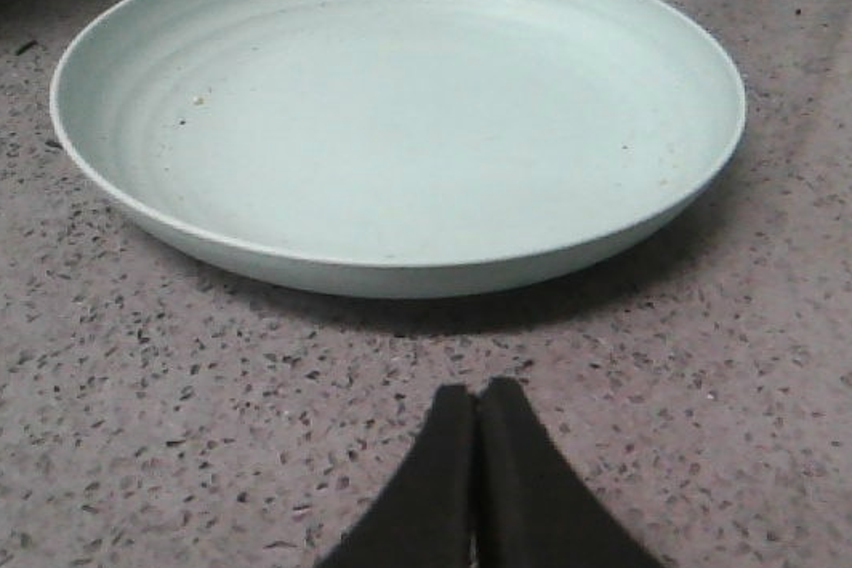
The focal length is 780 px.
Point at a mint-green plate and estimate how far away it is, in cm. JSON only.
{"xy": [397, 101], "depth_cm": 27.0}
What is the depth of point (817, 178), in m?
0.253
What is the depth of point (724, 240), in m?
0.224
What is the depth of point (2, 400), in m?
0.167
